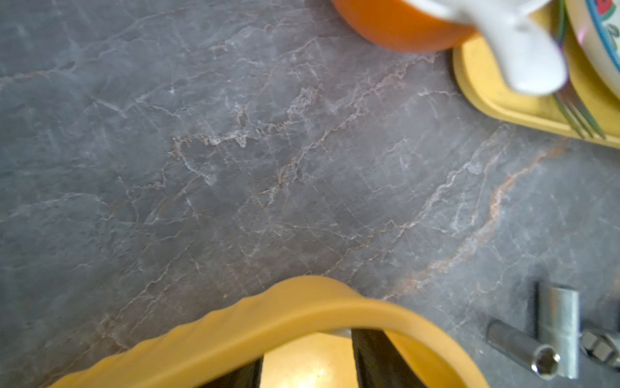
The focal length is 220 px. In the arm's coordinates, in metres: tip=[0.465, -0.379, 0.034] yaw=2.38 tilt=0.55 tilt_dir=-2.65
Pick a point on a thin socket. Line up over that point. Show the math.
Thin socket: at (537, 356)
Spot straight below the gripper: (299, 297)
Gap right in the image ≈ 0.122 m
Gap up in the image ≈ -0.028 m
Image right, in the arm's axes = (cos(yaw), sin(yaw)) = (cos(2.38), sin(2.38)) = (-0.724, 0.690)
Image up, in the arm's axes = (-sin(yaw), cos(yaw)) = (-0.690, -0.724)
Move = gap right × image right + gap up × image up = 0.122 × (-0.724, 0.690) + (-0.028) × (-0.690, -0.724) = (-0.069, 0.104) m
Target = tip + move = (0.465, -0.379) + (-0.069, 0.104) = (0.396, -0.275) m
Length of the move = √((-0.069)² + 0.104²) = 0.125 m
Lined up already (within 0.02 m)? 0.125 ≥ 0.02, so no
